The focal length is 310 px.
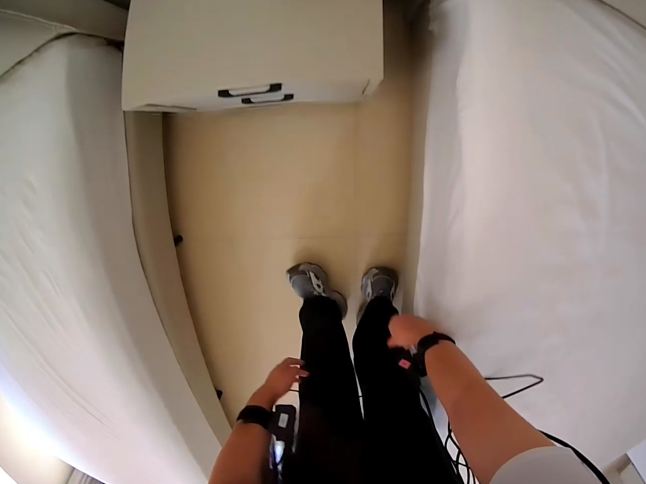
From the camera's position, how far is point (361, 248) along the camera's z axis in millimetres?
1023

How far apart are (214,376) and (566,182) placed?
146.3 cm

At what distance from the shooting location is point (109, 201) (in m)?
0.616

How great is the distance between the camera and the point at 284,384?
0.521 meters

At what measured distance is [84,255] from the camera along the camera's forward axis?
1.880 feet

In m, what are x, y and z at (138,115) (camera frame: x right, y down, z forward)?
(-0.514, -0.338, 0.686)

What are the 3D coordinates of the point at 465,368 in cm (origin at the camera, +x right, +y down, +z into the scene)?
(19.6, 18.1, 37.7)

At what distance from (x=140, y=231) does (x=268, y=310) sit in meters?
0.555

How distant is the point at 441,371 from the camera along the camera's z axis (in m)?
0.412

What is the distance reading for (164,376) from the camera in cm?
74.5

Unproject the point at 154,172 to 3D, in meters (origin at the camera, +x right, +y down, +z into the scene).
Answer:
(-0.480, -0.191, 0.766)

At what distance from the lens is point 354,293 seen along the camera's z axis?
1047 millimetres

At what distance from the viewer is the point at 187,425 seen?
77.0 cm

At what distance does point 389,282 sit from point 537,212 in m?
0.589

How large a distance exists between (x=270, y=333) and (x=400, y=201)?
675mm

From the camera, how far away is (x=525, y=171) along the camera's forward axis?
0.398m
